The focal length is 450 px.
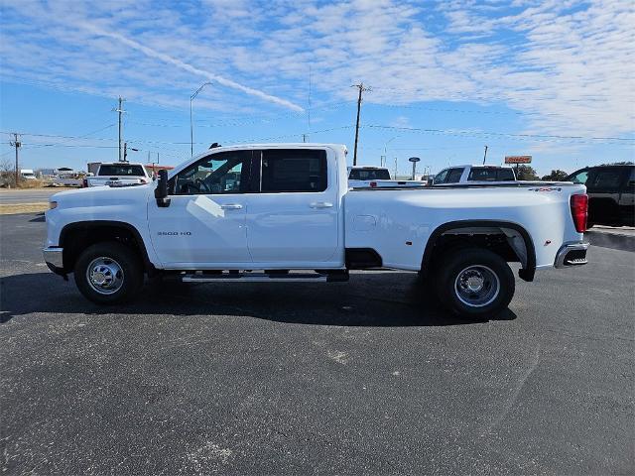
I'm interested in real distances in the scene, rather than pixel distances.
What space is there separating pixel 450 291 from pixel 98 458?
12.7 feet

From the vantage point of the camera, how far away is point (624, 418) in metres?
3.19

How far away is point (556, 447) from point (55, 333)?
4.66 metres

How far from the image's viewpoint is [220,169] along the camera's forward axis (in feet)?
18.6

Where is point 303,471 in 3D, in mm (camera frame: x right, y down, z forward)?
(-83, 1343, 2600)

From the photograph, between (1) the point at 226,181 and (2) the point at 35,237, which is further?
(2) the point at 35,237

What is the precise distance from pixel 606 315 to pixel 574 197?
5.29 ft

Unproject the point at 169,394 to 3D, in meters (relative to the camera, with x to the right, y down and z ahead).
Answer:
(-1.14, 1.20, 3.47)

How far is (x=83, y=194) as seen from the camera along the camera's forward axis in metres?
5.67

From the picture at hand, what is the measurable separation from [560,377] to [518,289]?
10.3 feet

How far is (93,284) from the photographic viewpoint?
223 inches

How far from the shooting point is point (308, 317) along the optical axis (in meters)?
5.29

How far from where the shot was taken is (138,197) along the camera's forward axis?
5.57 metres

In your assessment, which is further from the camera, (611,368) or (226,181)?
(226,181)

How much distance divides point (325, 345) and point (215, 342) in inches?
43.1

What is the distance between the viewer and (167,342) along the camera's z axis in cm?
451

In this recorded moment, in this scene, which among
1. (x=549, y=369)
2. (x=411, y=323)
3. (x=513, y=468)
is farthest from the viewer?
(x=411, y=323)

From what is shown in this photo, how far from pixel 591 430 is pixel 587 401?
463mm

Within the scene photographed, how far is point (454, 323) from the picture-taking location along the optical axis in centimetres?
516

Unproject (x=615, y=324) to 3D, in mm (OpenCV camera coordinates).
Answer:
(3453, 1005, 5238)

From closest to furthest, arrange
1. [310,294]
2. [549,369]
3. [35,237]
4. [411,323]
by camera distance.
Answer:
[549,369]
[411,323]
[310,294]
[35,237]

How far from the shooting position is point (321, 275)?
561 centimetres
